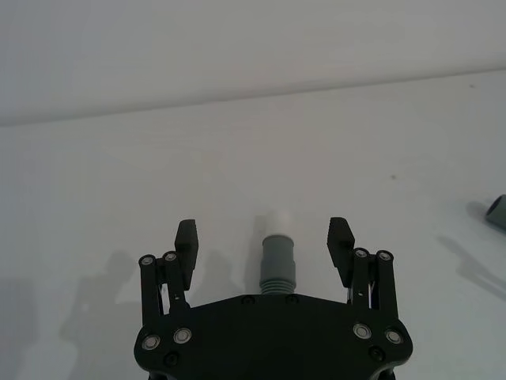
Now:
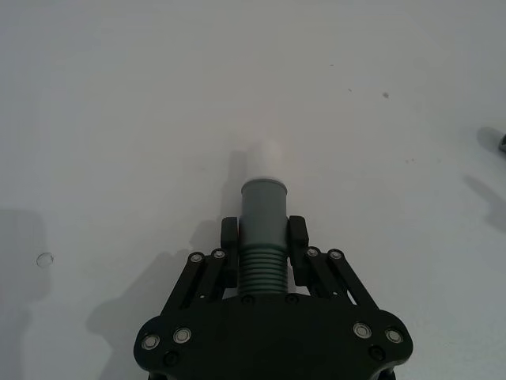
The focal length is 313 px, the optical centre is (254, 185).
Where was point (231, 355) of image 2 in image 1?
on the gripper
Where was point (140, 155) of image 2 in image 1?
[219, 236]
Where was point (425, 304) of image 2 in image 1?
[429, 346]
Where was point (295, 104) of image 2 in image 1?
[325, 197]
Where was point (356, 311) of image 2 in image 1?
on the gripper
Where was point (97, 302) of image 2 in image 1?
hidden
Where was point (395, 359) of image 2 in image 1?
on the gripper
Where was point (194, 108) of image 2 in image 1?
[253, 202]
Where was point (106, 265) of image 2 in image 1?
hidden
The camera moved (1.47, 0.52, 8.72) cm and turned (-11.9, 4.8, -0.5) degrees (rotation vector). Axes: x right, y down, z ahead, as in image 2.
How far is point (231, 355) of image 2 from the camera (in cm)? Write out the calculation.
Same point in image 1: it moves with the camera, so can't triangulate
Depth by eye ≈ 9.4 cm
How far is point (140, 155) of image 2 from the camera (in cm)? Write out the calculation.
Same point in image 1: (219, 236)
Lens distortion: small
Corrected for the turn = (219, 236) rotated by (11.9, -4.8, 0.5) degrees = (192, 170)
Parallax in x = 192 - 140 = 52 px
Pixels from centre = 192 - 254 = -62 px
Depth = (focal length · move right - pixels from centre · move ahead) / parallax = (313 · 1.47 - (-62) · 8.72) / 52 = (460.11 - (-540.64)) / 52 = 1000.75 / 52 = 19.2 cm
